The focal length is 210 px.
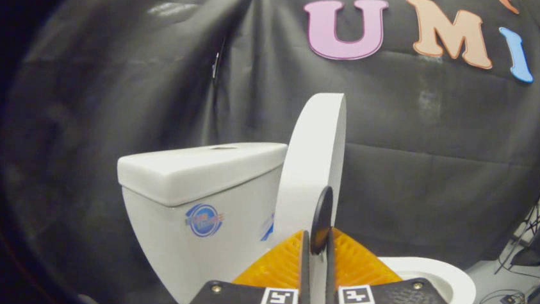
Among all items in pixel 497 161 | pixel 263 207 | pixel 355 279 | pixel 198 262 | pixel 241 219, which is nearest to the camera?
pixel 355 279

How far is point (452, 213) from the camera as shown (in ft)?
1.738

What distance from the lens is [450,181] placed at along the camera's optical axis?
53.9 centimetres

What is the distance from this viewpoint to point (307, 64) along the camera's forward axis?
29.77 inches

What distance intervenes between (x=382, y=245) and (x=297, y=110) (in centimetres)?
71.2

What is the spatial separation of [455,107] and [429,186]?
14.03 inches

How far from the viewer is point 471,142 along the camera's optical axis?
1.611 ft

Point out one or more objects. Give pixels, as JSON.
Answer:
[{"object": "toilet lid", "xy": [312, 156]}]

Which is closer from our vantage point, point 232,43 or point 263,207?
point 263,207

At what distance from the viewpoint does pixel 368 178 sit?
690 mm

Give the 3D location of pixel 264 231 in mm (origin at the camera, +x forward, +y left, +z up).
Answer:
(354, 16, -163)

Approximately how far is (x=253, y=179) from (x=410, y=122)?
613 mm

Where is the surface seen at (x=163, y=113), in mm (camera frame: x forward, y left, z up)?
(524, 304, 117)

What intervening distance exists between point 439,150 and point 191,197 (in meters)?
0.761

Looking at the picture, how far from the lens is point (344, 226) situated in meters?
0.747

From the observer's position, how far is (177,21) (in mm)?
465

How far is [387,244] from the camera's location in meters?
0.667

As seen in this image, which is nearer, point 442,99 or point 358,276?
point 358,276
